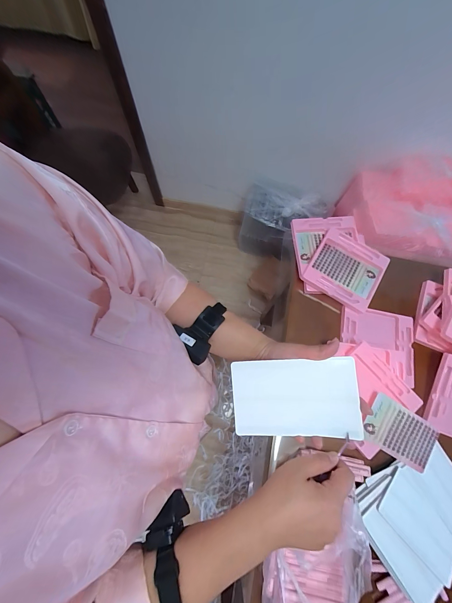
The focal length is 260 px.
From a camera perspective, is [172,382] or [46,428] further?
[172,382]

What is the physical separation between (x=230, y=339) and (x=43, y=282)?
0.27m

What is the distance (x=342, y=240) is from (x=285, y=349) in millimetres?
519

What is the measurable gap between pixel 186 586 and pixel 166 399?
0.19 meters

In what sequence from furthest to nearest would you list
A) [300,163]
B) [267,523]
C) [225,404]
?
[225,404], [300,163], [267,523]

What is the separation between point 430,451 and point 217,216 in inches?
62.51

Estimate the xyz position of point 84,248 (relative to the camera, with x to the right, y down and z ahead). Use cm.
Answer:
(-13.4, -5.0, 24.2)

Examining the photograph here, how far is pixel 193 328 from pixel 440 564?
2.268 ft

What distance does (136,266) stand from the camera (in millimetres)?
325

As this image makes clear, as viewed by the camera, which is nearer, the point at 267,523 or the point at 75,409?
the point at 75,409

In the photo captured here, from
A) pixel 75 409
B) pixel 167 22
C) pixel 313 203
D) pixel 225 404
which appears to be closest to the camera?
pixel 75 409

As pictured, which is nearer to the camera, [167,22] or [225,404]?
[167,22]

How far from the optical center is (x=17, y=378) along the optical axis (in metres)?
0.18

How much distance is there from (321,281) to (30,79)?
2.21 m

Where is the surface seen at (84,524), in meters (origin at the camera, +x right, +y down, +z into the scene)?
(-0.119, 0.186, 0.213)

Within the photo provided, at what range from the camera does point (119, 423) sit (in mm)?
264

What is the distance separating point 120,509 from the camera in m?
0.24

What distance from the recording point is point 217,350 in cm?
41.2

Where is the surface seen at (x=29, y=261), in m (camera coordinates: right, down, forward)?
(-0.146, -0.030, 0.190)

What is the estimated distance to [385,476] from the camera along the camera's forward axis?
573 mm

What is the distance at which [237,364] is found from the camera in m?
0.38

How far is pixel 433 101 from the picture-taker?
2.691 feet

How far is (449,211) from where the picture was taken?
0.99 meters
